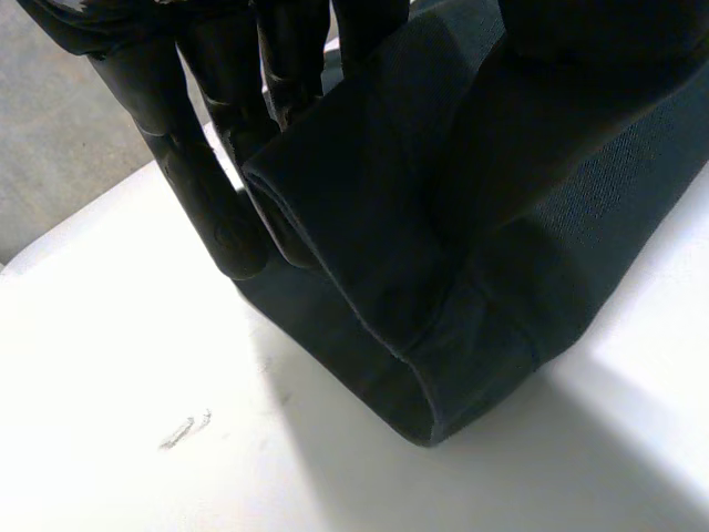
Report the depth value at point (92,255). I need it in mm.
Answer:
431 millimeters.
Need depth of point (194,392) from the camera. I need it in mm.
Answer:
196 millimeters.
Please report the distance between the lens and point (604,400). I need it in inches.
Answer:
5.0 inches.
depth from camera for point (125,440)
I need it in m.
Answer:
0.193 meters.
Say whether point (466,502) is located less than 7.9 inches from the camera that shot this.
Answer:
Yes.
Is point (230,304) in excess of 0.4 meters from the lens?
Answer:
No.
